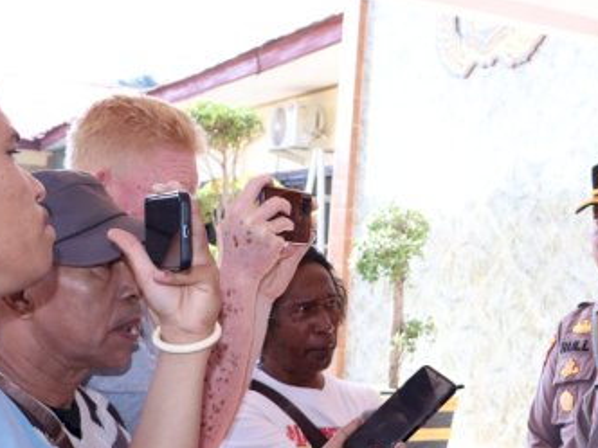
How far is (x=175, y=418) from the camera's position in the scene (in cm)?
150

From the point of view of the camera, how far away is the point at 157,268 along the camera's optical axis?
1.61m

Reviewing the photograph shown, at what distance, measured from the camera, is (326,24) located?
39.0 feet

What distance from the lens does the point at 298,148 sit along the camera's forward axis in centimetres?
1428

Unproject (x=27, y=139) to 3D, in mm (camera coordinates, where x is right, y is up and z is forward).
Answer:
(-5019, 1555, 20456)

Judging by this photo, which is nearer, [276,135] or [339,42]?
[339,42]

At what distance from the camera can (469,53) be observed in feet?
31.7

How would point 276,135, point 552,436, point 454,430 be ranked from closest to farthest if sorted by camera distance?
point 552,436 → point 454,430 → point 276,135

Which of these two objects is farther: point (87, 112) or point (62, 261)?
point (87, 112)

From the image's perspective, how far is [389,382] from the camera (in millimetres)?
9337

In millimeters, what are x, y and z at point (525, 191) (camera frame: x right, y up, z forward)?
(1925, 285, 8692)

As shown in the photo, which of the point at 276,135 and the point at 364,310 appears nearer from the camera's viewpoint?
the point at 364,310

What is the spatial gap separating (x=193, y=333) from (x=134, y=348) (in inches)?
10.9

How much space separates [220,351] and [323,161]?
1153 cm

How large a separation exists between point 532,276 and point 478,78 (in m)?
2.05

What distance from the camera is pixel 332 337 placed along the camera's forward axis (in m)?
2.71

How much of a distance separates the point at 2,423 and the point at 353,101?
10126 millimetres

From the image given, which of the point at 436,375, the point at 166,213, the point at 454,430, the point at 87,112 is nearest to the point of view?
the point at 166,213

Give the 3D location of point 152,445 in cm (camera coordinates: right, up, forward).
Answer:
(-21, -31, 148)

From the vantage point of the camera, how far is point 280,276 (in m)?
2.26

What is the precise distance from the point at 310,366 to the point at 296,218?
1.92ft

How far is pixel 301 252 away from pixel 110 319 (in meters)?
0.59

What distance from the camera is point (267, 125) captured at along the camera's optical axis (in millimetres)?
15435
